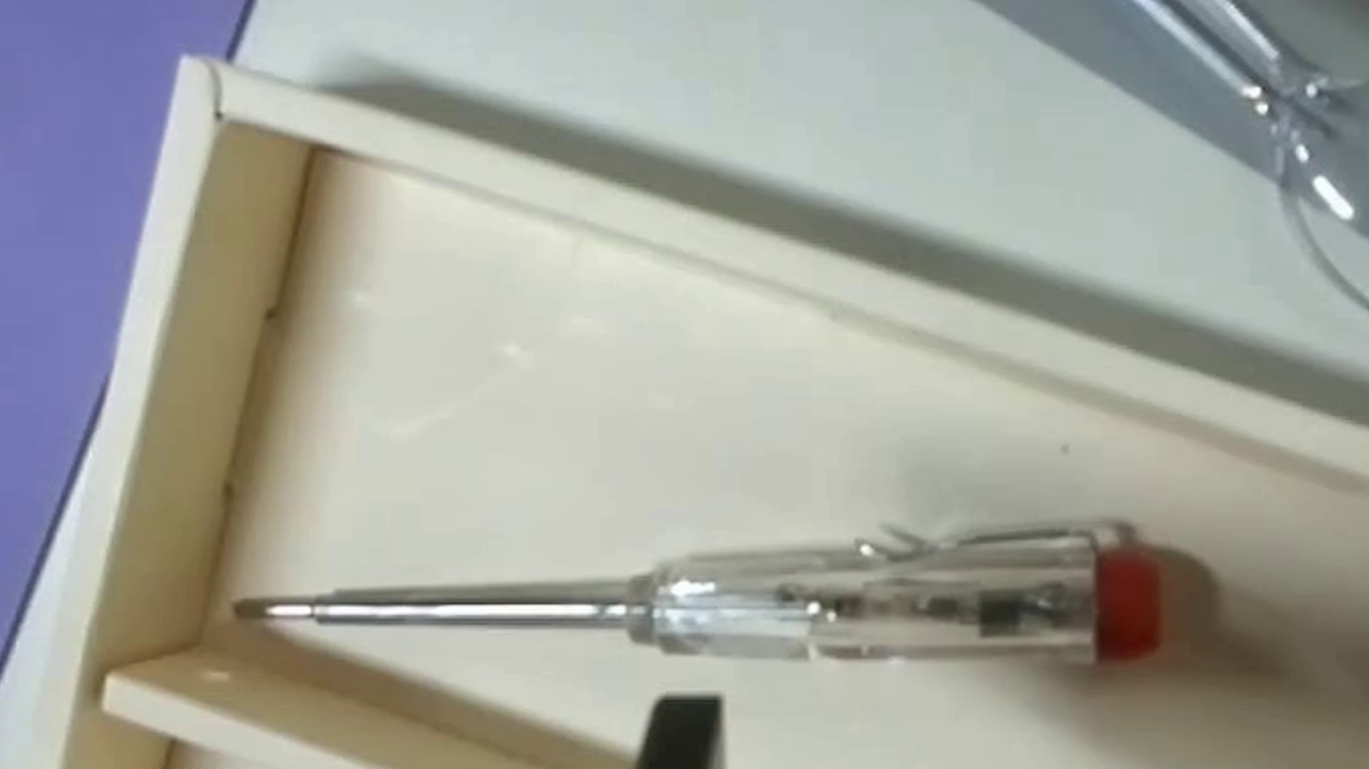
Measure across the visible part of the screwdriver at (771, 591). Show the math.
True size ≈ 12.7 cm
Opposite edges: (333, 591), (1167, 591)
Size in pixels = 1167 − 333 = 834 px
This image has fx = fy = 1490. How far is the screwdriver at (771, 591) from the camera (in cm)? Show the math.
Depth = focal length × true size / size in pixels = 1490 × 12.7 / 834 = 22.7 cm
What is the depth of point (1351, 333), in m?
0.209
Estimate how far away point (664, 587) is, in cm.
22.1
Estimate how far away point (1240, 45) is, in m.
0.204
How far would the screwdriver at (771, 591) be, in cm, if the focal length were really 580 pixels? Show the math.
Depth = focal length × true size / size in pixels = 580 × 12.7 / 834 = 8.8 cm
